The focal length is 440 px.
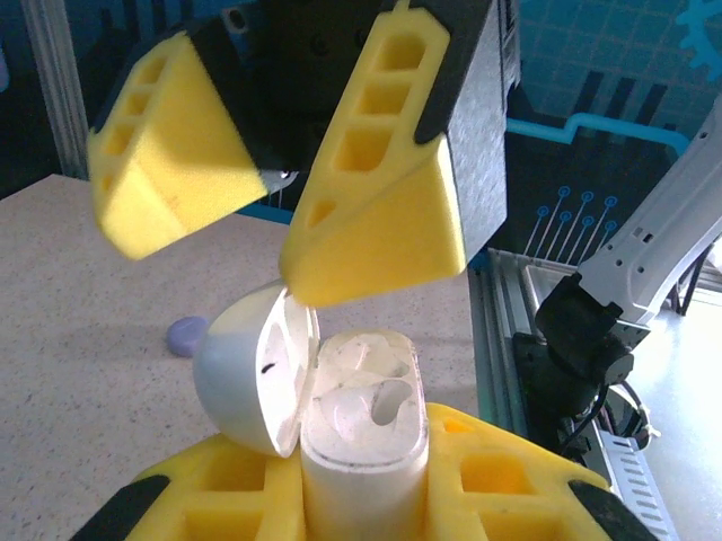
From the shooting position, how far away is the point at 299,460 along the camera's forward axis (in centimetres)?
6.7

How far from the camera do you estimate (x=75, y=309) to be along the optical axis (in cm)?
48.9

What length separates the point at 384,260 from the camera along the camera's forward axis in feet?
0.284

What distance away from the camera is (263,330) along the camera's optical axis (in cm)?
6.6

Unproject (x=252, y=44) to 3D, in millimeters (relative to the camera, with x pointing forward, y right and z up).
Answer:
(147, -37, 76)

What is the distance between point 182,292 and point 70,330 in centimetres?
12.3

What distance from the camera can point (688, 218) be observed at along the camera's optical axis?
342 millimetres

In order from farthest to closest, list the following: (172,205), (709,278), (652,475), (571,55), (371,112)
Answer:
(709,278), (571,55), (652,475), (172,205), (371,112)

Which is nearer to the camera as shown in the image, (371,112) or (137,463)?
(371,112)

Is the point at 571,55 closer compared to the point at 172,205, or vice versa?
the point at 172,205

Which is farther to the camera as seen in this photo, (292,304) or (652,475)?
(652,475)

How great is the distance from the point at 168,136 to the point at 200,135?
0.038 ft

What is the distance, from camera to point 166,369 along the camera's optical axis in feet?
1.453

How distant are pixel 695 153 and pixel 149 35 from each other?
0.700 metres

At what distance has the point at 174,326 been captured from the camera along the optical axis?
1.526ft

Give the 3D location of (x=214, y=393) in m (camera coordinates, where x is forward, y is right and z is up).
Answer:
(0.064, -0.021, -0.018)

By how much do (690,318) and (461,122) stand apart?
0.777 m

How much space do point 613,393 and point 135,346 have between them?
1.755ft

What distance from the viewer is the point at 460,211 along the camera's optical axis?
8.7 centimetres

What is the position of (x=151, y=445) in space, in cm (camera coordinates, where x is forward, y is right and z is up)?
(37.4, -18.0, -15.1)

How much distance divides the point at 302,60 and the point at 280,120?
0.028m

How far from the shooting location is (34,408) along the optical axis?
0.385 meters

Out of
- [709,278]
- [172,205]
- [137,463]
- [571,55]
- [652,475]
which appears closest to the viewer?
[172,205]
